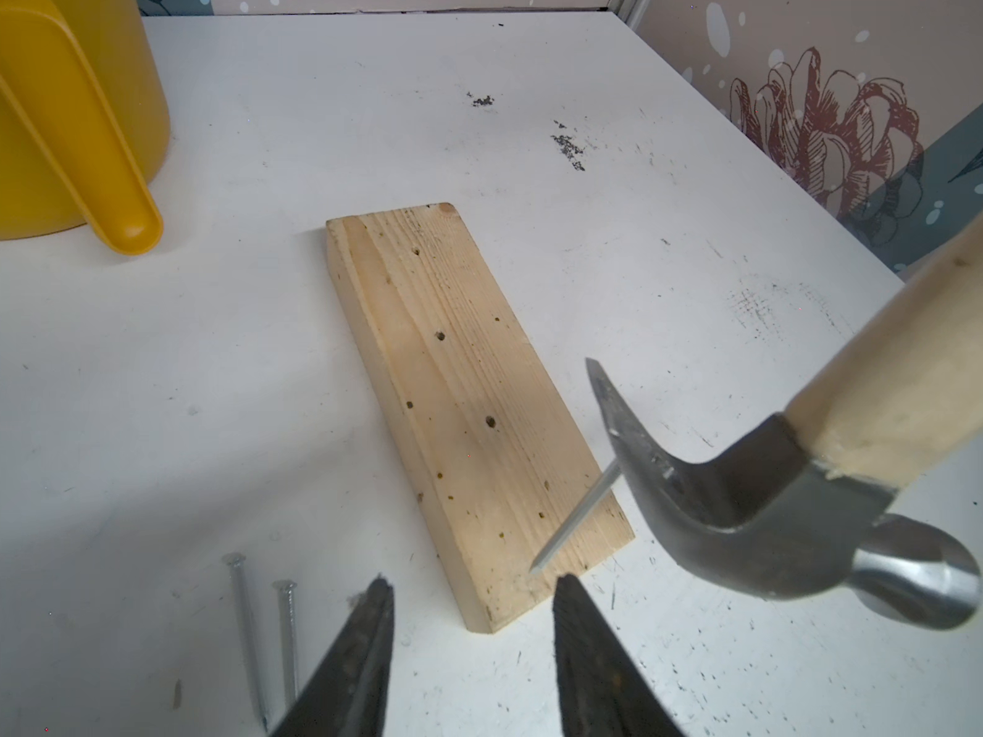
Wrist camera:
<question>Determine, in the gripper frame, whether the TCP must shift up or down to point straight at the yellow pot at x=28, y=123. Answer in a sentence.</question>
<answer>In the tool frame, the vertical direction toward the yellow pot at x=28, y=123 is up.</answer>
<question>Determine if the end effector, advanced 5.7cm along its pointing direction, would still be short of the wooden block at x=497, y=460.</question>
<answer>yes</answer>
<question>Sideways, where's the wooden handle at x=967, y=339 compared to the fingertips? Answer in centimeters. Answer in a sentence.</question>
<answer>The side-to-side move that centers the gripper on the wooden handle at x=967, y=339 is 9.6cm right.</answer>
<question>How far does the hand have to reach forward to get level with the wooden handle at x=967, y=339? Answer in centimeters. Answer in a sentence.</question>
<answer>The axial distance from the jaws to the wooden handle at x=967, y=339 is 1.1cm.</answer>
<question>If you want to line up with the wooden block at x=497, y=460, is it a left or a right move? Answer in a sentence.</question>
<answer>From the hand's current position, the wooden block at x=497, y=460 is to the right.</answer>
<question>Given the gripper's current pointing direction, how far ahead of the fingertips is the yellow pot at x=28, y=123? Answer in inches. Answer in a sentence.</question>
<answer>The forward distance from the fingertips along the tool axis to the yellow pot at x=28, y=123 is 4.1in.</answer>
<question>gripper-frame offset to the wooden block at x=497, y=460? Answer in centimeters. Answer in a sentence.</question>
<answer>The fingertips will meet the wooden block at x=497, y=460 after a gripper-frame move of 1.1cm right, 3.5cm down and 8.5cm forward.</answer>
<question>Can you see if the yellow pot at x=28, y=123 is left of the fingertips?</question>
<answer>yes</answer>
